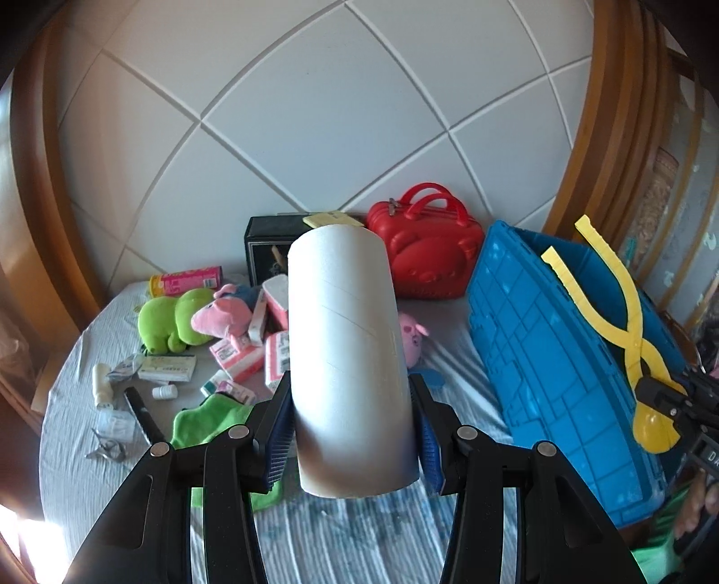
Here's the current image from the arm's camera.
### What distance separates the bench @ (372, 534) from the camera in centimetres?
32.9cm

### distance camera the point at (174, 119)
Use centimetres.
42.6cm

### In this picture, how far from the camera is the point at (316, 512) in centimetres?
35.0cm

